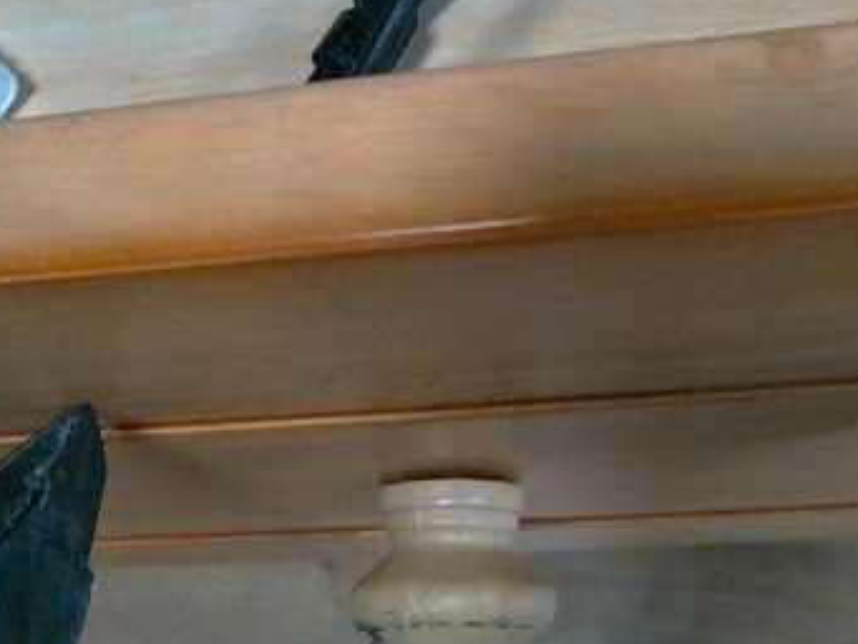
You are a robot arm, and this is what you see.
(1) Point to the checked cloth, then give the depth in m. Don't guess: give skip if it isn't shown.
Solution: skip
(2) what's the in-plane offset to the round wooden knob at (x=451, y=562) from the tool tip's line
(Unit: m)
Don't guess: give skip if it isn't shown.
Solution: left by 0.004, then down by 0.023
